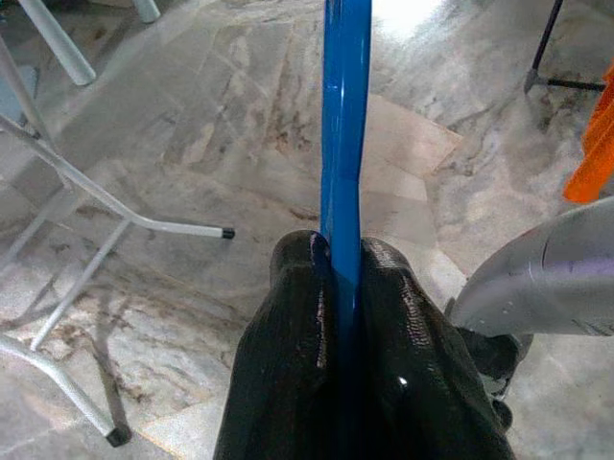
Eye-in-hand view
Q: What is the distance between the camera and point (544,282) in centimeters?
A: 29.1 centimeters
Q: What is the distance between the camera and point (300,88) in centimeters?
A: 125.7 centimeters
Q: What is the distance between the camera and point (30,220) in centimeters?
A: 105.7 centimeters
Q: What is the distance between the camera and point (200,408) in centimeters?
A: 77.1 centimeters
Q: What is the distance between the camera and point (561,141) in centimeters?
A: 103.9 centimeters
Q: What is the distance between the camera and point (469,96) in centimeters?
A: 116.6 centimeters
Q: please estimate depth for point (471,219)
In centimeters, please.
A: 93.9 centimeters
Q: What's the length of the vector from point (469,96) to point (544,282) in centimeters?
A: 102.5 centimeters
